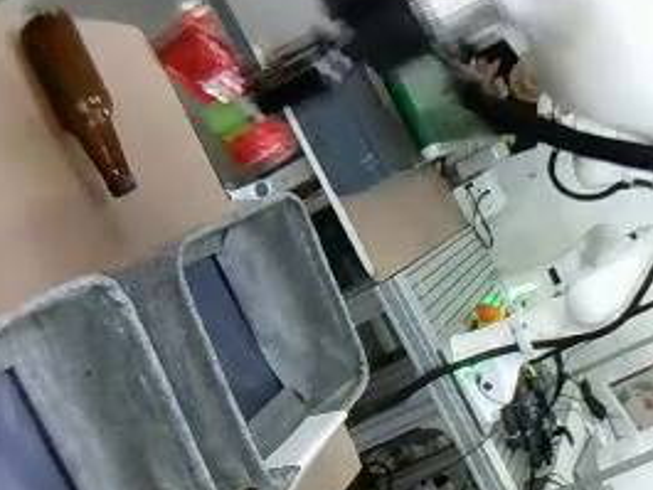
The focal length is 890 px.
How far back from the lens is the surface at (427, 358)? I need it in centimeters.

roughly 190.4 cm

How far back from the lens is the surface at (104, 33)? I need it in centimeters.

roughly 98.5 cm

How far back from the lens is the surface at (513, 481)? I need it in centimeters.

roughly 196.3 cm

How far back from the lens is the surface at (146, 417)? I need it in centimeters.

roughly 62.2 cm

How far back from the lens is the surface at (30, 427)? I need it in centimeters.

roughly 61.5 cm

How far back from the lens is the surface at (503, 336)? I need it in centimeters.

roughly 212.4 cm

